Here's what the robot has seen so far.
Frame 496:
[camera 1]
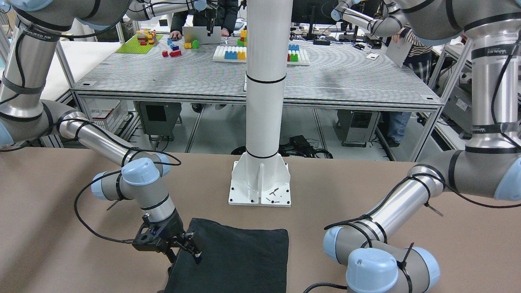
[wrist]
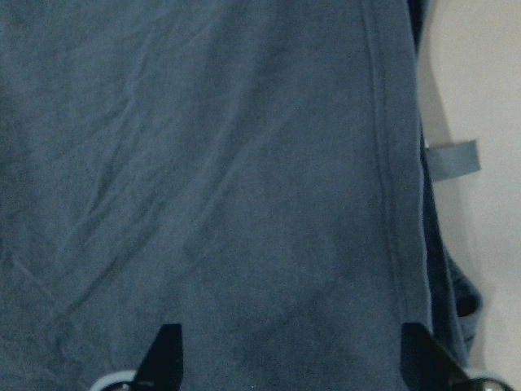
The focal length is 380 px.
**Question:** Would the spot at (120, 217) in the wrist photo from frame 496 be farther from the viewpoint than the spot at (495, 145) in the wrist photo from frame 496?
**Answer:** Yes.

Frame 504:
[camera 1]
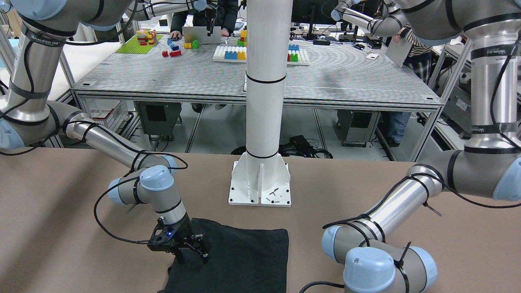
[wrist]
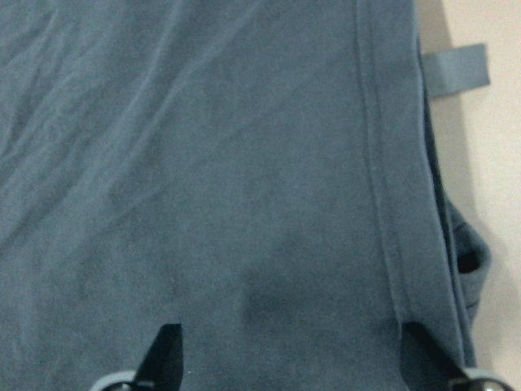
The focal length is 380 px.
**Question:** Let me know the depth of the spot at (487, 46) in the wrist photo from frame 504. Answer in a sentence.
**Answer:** Along the camera's viewing axis, the spot at (487, 46) in the wrist photo from frame 504 is 15.0 cm out.

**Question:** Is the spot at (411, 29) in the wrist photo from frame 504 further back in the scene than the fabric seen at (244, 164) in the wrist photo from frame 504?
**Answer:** No.

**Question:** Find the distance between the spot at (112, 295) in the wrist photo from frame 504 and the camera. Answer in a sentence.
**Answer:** The spot at (112, 295) in the wrist photo from frame 504 sits 18.3 cm from the camera.

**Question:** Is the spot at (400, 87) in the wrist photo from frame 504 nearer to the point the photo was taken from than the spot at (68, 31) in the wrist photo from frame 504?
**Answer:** Yes.

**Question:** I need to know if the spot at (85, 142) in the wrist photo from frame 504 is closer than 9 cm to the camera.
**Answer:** No.

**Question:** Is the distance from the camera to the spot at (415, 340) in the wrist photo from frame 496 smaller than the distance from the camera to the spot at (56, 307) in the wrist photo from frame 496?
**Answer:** Yes.

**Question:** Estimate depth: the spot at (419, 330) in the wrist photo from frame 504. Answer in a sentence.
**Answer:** From the lens, the spot at (419, 330) in the wrist photo from frame 504 is about 13.2 cm away.

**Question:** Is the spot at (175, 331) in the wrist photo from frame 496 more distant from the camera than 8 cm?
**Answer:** Yes.

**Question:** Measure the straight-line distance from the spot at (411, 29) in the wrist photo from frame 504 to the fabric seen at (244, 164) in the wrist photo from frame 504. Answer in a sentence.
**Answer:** The distance separating the spot at (411, 29) in the wrist photo from frame 504 and the fabric seen at (244, 164) in the wrist photo from frame 504 is roughly 8.8 cm.

